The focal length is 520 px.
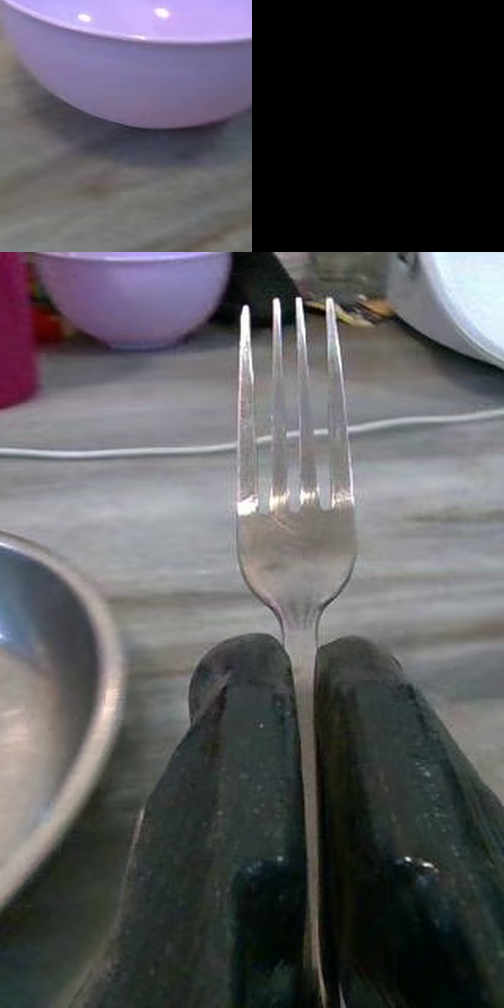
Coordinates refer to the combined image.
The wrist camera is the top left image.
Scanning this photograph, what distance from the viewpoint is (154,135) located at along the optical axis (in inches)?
7.94

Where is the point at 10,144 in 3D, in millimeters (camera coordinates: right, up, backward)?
(-44, -7, -195)

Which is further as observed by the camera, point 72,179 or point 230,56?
point 72,179

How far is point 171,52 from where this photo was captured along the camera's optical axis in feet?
0.474

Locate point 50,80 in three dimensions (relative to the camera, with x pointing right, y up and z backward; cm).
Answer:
(-2.6, 1.6, -17.8)

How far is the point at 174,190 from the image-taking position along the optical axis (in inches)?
7.04

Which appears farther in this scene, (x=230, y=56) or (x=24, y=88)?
(x=24, y=88)

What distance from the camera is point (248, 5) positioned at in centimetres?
23.2

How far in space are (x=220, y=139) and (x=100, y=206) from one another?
2.28 inches

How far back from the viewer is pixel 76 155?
191 millimetres

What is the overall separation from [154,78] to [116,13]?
0.314ft

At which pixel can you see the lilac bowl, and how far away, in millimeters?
(161,10), 247 millimeters

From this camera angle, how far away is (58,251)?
157 mm

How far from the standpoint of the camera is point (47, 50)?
16.3 cm

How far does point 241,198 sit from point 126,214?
0.131 feet

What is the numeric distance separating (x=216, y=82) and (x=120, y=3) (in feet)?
0.333

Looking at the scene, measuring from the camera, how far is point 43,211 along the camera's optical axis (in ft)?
0.555
